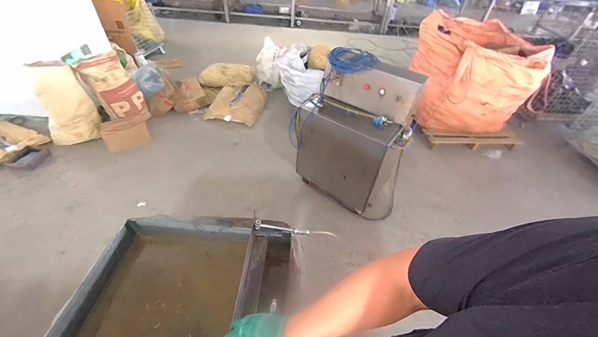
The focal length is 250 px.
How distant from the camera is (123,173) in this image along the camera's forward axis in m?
2.191

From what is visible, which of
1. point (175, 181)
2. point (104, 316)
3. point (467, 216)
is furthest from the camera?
point (175, 181)

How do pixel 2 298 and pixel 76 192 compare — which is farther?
pixel 76 192

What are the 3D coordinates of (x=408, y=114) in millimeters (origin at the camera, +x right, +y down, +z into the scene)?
(669, -330, 1541)

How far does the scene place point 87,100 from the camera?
7.201 ft

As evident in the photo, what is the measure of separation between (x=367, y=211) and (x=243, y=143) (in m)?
1.414

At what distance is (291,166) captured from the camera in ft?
7.494

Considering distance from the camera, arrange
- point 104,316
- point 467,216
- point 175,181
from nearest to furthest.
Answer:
point 104,316 < point 467,216 < point 175,181

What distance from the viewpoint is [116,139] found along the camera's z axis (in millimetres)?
2187

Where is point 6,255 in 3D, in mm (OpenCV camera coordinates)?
(-1786, 534, 1541)

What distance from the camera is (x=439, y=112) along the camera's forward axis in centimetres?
252.8

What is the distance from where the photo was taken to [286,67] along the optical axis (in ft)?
8.890

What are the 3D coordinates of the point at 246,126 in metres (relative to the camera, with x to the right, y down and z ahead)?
(-0.568, -0.447, 2.704)

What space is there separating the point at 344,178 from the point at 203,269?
1159mm

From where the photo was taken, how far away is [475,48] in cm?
209.5

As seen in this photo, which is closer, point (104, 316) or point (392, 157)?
point (104, 316)

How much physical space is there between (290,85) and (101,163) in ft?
6.438

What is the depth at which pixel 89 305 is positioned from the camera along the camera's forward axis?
73.1 centimetres

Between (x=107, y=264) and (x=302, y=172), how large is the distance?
139.6cm

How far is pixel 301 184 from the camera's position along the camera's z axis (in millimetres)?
2127

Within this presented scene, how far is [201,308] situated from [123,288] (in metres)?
0.256

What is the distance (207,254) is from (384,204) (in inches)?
58.03

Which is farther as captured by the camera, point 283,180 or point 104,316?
point 283,180
